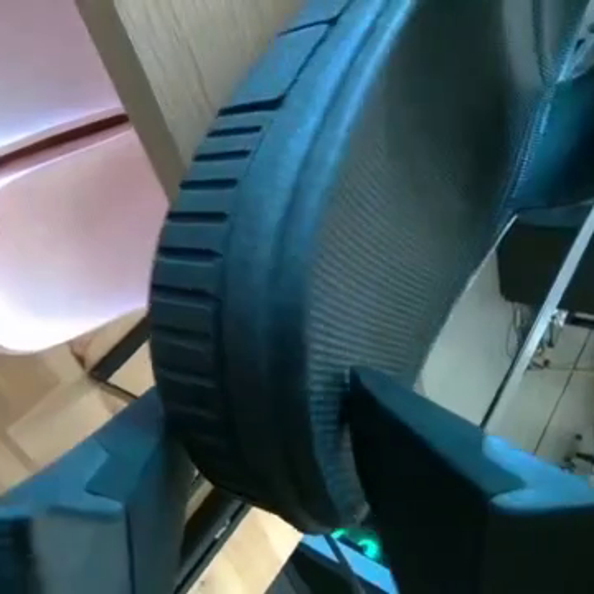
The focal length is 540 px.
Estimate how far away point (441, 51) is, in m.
0.13
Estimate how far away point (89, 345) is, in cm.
27.8
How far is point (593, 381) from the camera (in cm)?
364.6
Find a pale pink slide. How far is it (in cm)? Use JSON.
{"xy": [43, 233], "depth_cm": 24.7}
